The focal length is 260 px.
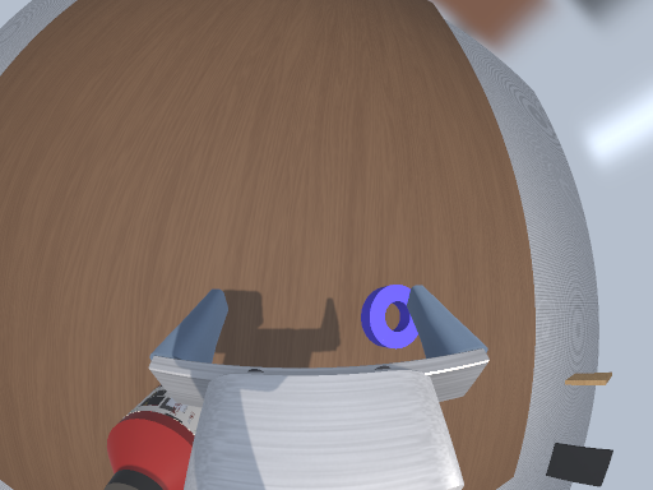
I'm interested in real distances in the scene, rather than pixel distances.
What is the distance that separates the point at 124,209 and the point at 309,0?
0.594 metres

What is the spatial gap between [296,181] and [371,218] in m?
0.095

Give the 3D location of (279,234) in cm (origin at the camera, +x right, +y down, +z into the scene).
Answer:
(-4.6, -1.1, 25.4)

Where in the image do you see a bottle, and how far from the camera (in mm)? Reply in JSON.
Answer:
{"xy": [152, 444], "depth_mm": 83}

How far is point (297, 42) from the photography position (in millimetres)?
347

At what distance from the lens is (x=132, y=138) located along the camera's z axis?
0.728 ft

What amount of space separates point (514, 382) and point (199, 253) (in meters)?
0.502

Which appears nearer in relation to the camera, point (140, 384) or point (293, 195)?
point (140, 384)

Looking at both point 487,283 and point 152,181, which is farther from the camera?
point 487,283

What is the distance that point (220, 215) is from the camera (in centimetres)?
23.9

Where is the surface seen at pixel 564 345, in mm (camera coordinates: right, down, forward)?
(2279, 959, 1614)

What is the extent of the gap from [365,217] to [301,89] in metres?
0.202

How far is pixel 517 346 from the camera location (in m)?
0.336

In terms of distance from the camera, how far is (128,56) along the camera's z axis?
9.44 inches

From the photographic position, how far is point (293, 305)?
0.241 metres

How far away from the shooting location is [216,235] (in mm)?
233

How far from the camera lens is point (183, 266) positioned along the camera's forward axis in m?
0.215

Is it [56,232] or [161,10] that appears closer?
[56,232]
